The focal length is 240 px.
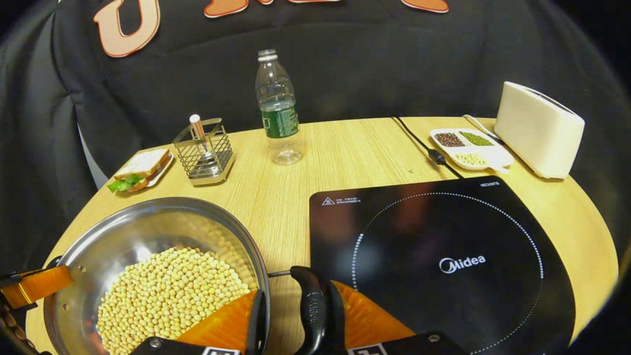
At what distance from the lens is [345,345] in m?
0.070

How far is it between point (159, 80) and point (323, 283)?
0.712m

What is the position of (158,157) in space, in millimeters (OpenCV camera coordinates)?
(-327, -53, 408)

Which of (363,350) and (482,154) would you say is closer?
(363,350)

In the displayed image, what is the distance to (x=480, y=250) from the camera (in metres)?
0.179

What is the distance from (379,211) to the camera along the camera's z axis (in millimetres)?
246

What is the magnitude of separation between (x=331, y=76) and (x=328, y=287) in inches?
22.25

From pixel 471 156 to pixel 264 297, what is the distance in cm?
42.7

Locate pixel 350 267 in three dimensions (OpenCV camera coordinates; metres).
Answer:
(0.032, 0.088, 0.189)

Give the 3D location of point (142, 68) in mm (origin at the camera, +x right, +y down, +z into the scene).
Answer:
(-494, -380, 472)

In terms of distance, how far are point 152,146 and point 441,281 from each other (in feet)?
2.759

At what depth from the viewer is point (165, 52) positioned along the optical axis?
45.7 centimetres

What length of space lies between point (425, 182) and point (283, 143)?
9.35 inches

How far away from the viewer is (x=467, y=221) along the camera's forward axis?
0.215 m

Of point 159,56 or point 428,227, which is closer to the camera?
point 428,227

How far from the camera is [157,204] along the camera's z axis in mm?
213

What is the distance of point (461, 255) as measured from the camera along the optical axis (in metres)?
0.180

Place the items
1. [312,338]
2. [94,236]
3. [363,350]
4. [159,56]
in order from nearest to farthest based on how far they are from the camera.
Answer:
1. [363,350]
2. [312,338]
3. [94,236]
4. [159,56]

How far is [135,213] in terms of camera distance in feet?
0.680

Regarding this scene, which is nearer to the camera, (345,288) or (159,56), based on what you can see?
(345,288)

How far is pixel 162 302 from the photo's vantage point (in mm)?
162

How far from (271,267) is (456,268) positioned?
190mm

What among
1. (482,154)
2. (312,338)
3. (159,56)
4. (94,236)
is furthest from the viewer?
(159,56)
